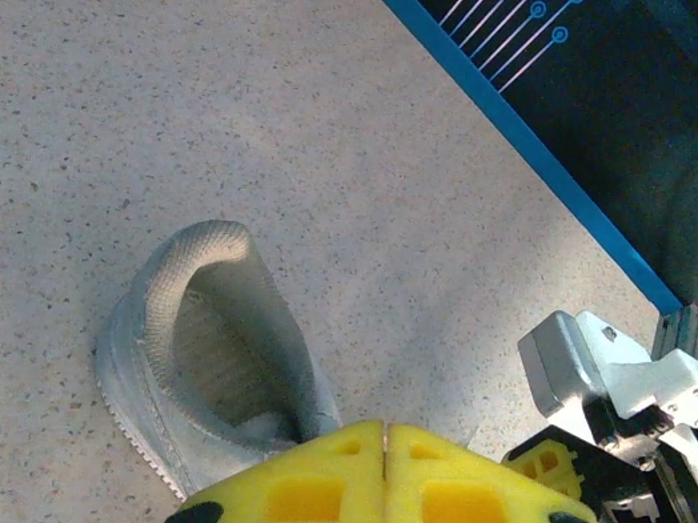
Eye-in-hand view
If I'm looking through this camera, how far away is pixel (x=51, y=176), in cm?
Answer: The camera is 30.3cm from pixel (x=51, y=176).
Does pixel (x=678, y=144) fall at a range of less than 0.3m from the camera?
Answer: no
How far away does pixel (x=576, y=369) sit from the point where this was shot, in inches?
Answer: Estimated at 7.0in.
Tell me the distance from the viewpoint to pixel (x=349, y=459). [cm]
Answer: That's 7.6cm.
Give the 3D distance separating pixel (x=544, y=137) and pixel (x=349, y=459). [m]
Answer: They're about 0.638m apart.
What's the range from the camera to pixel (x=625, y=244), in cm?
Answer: Close to 64.3cm.
